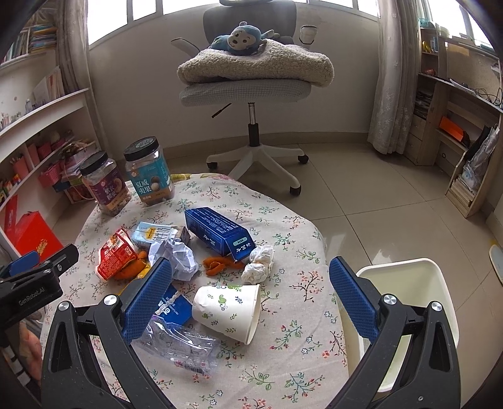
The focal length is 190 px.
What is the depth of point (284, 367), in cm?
18.5
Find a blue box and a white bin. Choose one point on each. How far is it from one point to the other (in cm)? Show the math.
Blue box: pixel (219, 232), depth: about 30.8 cm
White bin: pixel (411, 273), depth: about 27.4 cm
Gap across the image: about 38.6 cm
Depth gap = 30.8 - 27.4 = 3.4 cm
Straight-line distance = sqrt(gap across the image^2 + depth gap^2) = sqrt(38.6^2 + 3.4^2) = 38.7 cm
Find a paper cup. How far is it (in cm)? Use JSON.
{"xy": [229, 310], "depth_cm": 21.2}
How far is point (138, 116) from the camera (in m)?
1.078
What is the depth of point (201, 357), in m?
0.197
